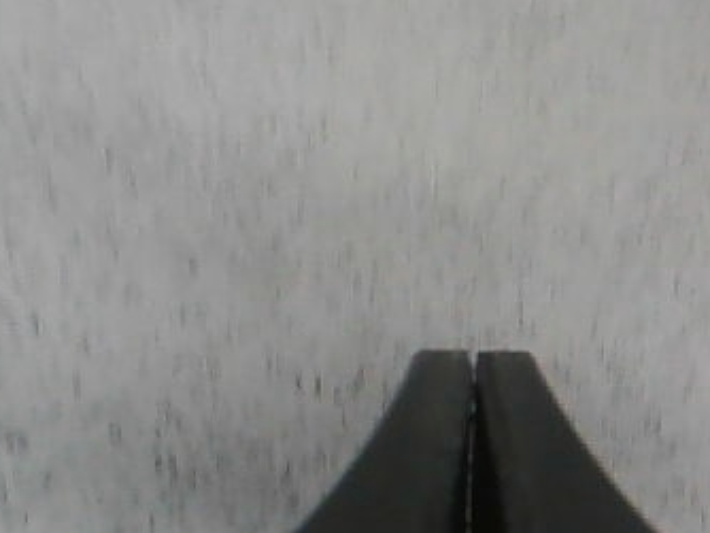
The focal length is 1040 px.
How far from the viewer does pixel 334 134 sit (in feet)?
1.190

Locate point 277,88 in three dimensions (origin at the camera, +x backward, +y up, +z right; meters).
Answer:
(-0.372, 0.063, -0.028)

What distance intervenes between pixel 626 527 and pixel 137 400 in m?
0.254

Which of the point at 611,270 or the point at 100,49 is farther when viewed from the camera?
the point at 100,49

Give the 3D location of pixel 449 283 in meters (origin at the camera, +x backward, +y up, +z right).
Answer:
(-0.336, -0.006, 0.030)

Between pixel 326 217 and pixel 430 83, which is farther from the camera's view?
pixel 430 83

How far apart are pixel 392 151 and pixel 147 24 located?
104 millimetres

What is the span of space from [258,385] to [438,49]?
142 millimetres

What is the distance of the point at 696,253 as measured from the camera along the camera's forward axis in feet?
1.113

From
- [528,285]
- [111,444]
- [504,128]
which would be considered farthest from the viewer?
[504,128]

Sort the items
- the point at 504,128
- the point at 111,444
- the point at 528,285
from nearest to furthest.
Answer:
the point at 111,444 → the point at 528,285 → the point at 504,128

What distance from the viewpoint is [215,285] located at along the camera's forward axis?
13.24 inches

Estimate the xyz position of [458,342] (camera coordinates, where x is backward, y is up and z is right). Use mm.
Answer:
(-326, -24, 32)

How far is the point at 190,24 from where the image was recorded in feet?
1.267

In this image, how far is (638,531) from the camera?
0.079 meters

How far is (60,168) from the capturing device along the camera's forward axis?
35.7cm

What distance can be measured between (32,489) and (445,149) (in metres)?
0.164

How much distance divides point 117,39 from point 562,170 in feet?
0.544

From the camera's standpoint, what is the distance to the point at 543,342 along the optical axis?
325 mm

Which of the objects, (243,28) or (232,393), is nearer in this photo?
(232,393)

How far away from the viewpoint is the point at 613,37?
0.383m

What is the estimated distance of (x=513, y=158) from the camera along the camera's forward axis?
1.173ft

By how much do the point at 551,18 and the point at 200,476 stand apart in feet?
0.684
